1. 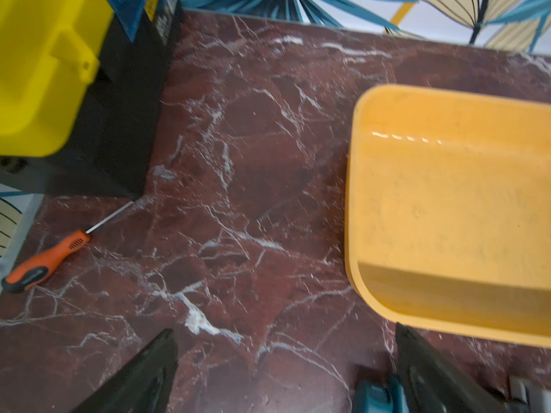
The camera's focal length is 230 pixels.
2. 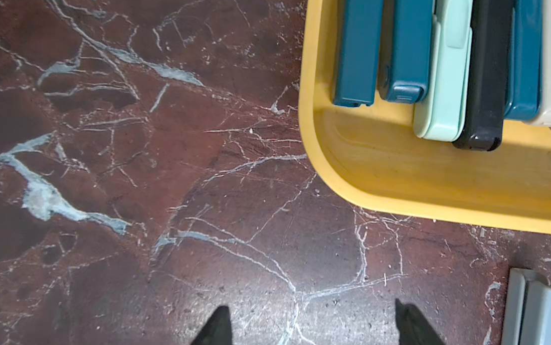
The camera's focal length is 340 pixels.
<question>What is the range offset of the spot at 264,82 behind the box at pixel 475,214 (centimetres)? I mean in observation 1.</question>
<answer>I'd say 7 centimeters.</answer>
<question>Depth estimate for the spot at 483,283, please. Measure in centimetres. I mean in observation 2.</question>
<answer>Around 27 centimeters.</answer>
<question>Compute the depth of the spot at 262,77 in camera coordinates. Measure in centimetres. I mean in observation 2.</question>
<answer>The depth is 24 centimeters.</answer>
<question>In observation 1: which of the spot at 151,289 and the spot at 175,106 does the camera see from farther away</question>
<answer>The spot at 175,106 is more distant.</answer>
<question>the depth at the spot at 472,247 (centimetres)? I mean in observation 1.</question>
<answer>The spot at 472,247 sits about 28 centimeters away.</answer>
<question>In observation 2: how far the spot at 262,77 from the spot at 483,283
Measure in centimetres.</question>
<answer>About 24 centimeters, straight-line.</answer>
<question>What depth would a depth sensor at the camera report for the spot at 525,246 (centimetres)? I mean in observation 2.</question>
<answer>I'd say 27 centimeters.</answer>
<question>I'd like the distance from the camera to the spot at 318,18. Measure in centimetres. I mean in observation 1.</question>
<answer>42 centimeters or so.</answer>
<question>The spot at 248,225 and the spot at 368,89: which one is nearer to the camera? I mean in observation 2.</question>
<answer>The spot at 368,89, I think.</answer>
